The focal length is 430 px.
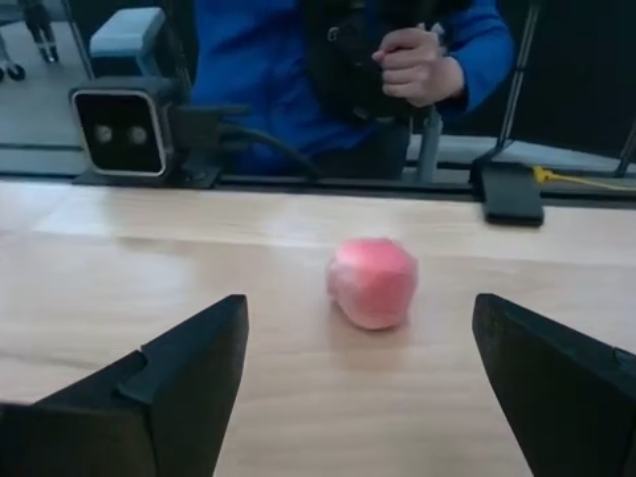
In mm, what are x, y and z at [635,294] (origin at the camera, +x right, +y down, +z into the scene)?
(117, 21, 154)

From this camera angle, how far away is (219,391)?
86 millimetres

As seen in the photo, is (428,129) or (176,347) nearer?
(176,347)

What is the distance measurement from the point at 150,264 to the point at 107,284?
0.058ft

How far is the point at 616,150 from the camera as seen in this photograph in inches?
73.24

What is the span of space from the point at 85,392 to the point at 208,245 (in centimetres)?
13.1

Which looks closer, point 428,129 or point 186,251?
point 186,251

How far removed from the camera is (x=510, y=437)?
0.113m

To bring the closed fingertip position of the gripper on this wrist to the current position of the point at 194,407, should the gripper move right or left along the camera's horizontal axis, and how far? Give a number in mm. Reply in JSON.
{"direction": "left", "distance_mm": 34}

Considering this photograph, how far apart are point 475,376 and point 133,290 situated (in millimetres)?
127

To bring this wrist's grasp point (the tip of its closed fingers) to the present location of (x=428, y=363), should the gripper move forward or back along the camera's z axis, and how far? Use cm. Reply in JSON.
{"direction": "forward", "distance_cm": 2.5}

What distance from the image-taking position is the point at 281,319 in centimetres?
15.1

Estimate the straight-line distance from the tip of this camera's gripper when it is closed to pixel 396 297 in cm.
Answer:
3.2

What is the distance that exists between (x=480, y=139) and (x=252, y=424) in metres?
2.153

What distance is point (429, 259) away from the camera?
0.578ft

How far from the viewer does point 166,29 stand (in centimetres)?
91.7

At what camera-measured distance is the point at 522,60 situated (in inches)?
70.71

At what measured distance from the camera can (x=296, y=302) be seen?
0.158 meters

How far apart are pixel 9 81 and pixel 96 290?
13.097 ft

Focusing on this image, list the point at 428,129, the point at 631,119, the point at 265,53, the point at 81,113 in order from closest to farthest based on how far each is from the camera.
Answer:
the point at 81,113
the point at 265,53
the point at 428,129
the point at 631,119

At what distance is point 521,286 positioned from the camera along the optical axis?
0.161 metres

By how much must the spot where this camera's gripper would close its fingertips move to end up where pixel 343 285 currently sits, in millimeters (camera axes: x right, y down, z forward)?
(-4, -5, 28)

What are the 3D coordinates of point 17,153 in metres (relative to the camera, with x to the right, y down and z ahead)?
(-1.573, -0.448, 2.258)

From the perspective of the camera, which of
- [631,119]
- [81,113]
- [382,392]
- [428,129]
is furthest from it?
[631,119]

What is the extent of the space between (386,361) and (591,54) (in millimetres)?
2062

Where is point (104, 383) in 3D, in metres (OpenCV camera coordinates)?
(-0.031, 0.021, 0.063)

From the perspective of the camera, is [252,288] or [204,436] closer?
[204,436]
